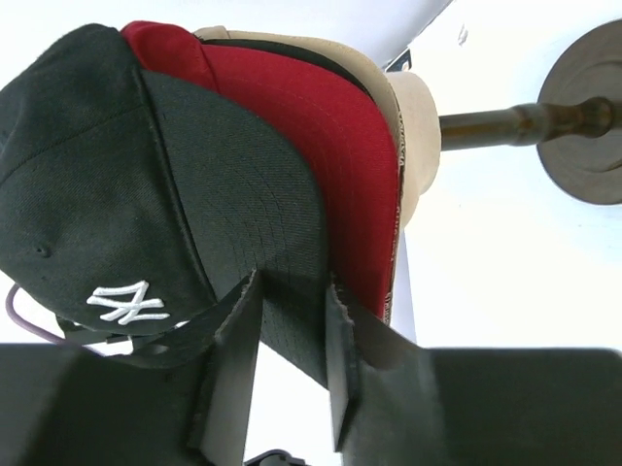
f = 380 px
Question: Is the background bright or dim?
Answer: The background is very bright and looks washed out.

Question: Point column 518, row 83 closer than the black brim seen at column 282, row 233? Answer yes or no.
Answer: no

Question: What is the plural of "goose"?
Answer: It is "geese"

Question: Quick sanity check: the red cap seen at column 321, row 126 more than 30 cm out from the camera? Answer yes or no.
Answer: no

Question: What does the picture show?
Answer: A dark gripper is at a stack of black, red and beige caps hanging on a rod against a white background.

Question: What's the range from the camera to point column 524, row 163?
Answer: 44.8 cm

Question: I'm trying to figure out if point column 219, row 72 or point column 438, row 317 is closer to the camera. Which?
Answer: point column 219, row 72

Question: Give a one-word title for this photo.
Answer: Caps

